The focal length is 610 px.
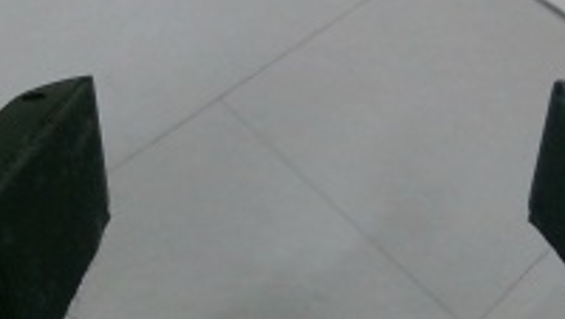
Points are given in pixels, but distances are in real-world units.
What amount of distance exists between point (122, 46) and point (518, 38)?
0.120m

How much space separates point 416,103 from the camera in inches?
6.80

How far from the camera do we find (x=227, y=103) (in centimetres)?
17.3

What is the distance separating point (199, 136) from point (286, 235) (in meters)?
0.039

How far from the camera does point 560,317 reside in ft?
0.449

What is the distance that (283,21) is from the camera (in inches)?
7.56

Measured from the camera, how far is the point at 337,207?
0.505 ft

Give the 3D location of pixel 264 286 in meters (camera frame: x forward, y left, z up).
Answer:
(0.142, 0.004, -0.030)

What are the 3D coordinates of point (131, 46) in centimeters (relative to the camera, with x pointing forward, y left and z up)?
(18.7, 4.6, 3.4)

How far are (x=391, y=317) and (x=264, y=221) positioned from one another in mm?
38

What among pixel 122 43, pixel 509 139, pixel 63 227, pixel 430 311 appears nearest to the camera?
pixel 63 227

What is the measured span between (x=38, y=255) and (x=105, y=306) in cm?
6.8

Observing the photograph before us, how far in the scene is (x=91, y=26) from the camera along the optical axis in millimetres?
192

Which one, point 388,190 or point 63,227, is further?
point 388,190

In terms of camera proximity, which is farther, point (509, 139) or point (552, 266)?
point (509, 139)

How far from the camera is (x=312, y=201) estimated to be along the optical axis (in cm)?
15.5

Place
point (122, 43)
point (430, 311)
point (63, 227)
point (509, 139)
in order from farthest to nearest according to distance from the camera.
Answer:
point (122, 43), point (509, 139), point (430, 311), point (63, 227)

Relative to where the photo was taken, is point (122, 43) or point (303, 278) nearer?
point (303, 278)

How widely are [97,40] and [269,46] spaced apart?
0.053 meters

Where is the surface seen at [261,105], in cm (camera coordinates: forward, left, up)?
(17.3, 0.6, 1.5)

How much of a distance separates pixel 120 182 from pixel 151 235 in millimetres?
19

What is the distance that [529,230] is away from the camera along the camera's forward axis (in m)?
0.150

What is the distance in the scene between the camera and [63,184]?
82mm
